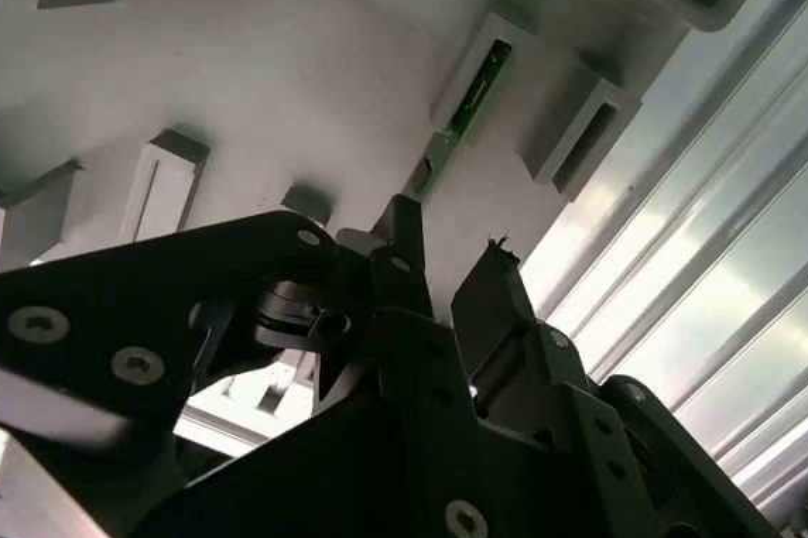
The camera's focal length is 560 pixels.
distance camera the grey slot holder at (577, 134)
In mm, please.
roughly 165 millimetres
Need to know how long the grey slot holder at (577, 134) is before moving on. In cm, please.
roughly 3.3 centimetres
